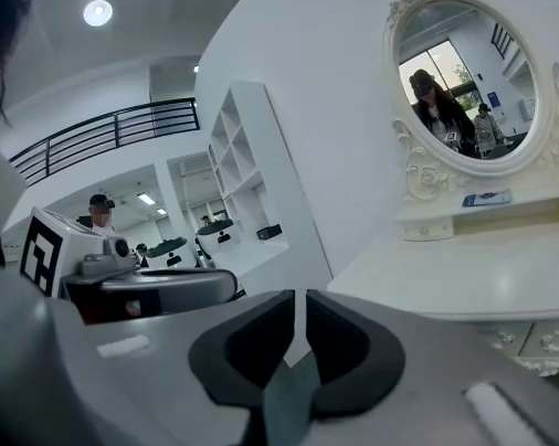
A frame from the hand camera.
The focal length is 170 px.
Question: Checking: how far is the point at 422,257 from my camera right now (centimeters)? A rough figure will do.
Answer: 37 cm.

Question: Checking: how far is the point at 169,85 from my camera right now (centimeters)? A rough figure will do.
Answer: 275 cm.

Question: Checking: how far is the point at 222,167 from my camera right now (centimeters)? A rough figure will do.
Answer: 151 cm.

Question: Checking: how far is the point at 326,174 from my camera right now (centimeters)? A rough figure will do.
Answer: 88 cm.

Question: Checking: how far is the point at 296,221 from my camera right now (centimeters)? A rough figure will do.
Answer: 106 cm.

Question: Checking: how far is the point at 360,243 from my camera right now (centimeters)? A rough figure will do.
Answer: 86 cm.

